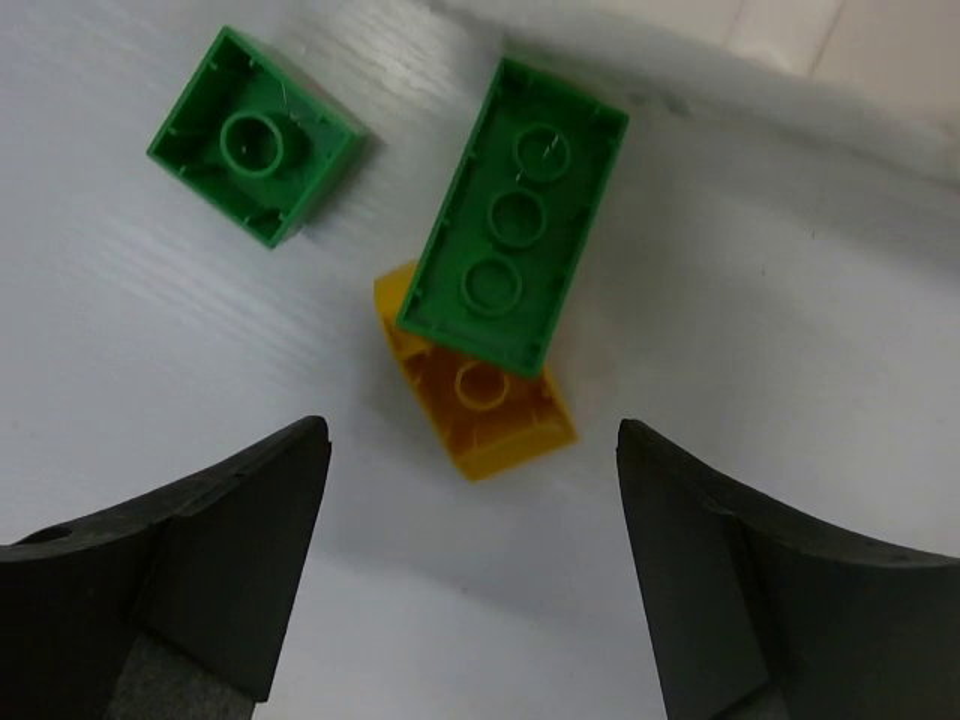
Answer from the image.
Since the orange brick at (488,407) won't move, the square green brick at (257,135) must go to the right in the image to meet it.
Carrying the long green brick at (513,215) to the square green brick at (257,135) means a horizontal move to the left in the frame.
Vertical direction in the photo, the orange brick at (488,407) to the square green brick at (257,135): up.
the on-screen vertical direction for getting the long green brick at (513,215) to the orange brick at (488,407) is down
